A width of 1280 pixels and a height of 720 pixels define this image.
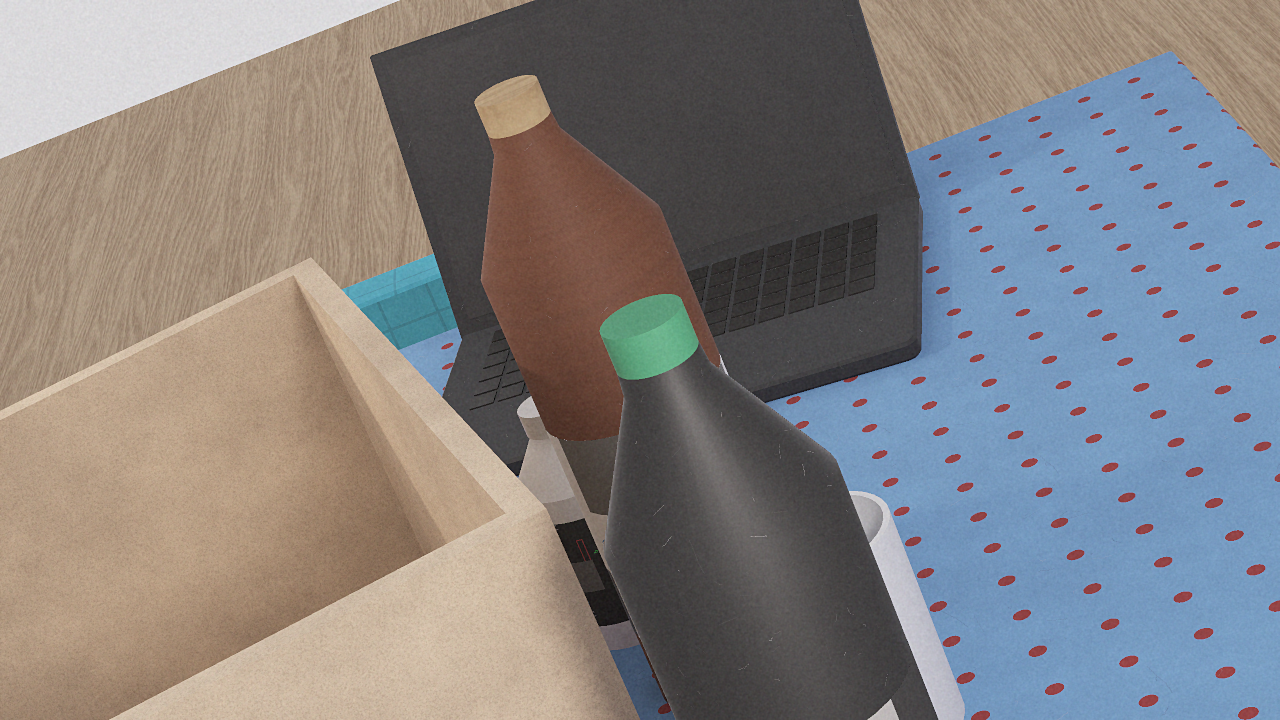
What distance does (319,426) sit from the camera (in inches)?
55.85

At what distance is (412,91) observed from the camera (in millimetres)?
1799

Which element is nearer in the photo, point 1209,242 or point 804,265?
point 1209,242

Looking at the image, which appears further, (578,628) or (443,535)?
(443,535)

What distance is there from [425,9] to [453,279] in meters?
3.724

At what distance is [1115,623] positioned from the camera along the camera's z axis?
1.245m

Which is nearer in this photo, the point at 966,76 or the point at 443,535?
the point at 443,535

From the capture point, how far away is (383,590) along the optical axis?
1.034 m

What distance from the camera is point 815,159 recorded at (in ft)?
5.744

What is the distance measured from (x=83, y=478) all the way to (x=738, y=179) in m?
0.540

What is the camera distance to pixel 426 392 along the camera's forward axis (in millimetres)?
1190

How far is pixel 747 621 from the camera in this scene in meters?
0.931

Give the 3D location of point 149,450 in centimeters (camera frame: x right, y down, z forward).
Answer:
(-24.8, 4.6, 139.2)

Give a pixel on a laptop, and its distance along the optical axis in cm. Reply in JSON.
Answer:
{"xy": [722, 161], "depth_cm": 176.3}

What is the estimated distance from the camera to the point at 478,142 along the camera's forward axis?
1795mm

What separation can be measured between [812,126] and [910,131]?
218.0cm

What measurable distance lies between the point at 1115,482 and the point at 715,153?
0.487 metres

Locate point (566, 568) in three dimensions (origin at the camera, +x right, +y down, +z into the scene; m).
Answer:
(-0.028, 0.080, 1.054)
